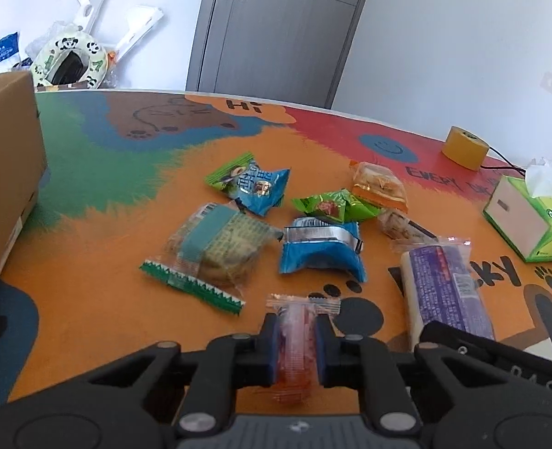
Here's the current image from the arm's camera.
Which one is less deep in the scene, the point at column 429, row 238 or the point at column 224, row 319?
The point at column 224, row 319.
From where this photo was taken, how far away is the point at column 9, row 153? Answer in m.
Around 0.150 meters.
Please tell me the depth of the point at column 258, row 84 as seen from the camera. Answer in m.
Around 1.836 meters.
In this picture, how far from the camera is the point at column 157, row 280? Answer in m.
Around 0.190 meters.
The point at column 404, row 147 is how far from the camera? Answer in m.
Around 0.497 meters.
